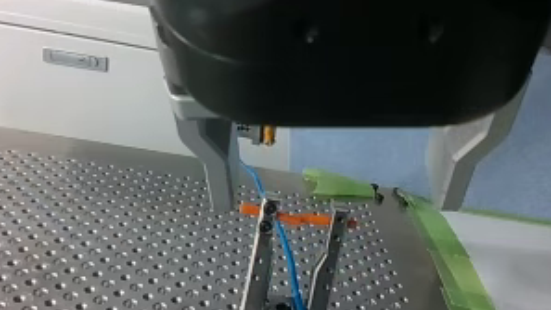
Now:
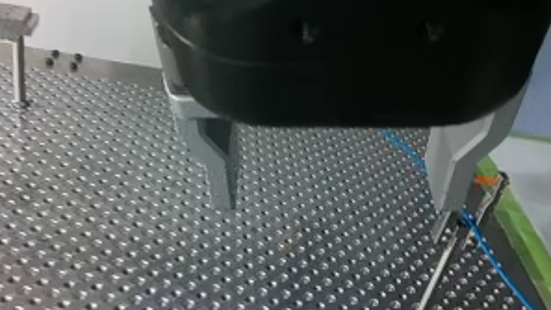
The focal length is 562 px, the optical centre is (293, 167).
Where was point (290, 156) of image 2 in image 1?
[165, 231]
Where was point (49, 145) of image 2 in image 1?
out of view
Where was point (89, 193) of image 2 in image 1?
out of view
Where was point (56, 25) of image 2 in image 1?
out of view
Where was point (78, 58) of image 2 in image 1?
out of view
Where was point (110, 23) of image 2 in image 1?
[48, 104]
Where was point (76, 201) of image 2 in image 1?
out of view
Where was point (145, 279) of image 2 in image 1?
out of view
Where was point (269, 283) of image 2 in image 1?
out of view
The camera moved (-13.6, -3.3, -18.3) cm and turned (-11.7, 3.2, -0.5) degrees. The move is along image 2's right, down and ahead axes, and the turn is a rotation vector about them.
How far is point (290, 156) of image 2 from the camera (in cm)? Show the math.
In image 1: (165, 231)
Lens distortion: small
Without the rotation = (165, 231) rotated by (11.7, -3.2, 0.5) degrees = (132, 115)
Shift in x = 132 − 290 = -158 px
Pixels from centre = 132 − 293 = -161 px
Depth = (focal length × move right − pixels from centre × move ahead) ÷ shift = (562 × (-13.6) − (-161) × (-18.3)) ÷ (-158) = (-7643.2 − 2946.3) ÷ (-158) = -10589.5 ÷ (-158) = 67.0 cm
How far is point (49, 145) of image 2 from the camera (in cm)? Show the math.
In image 1: out of view, so can't triangulate
Depth ≈ 58.1 cm
